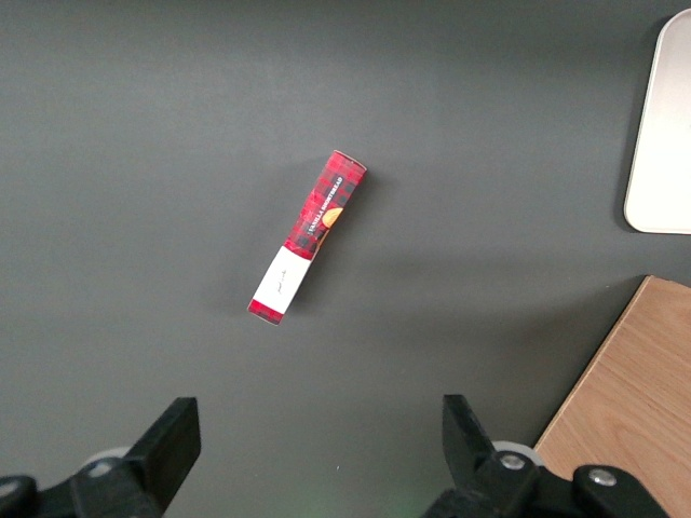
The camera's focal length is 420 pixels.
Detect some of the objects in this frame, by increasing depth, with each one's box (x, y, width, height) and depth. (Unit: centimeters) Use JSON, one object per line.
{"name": "red plaid box", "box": [248, 151, 118, 174], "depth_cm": 46.3}
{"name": "wooden board", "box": [536, 276, 155, 241], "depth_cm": 51.9}
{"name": "white tray", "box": [625, 9, 66, 225], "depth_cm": 55.2}

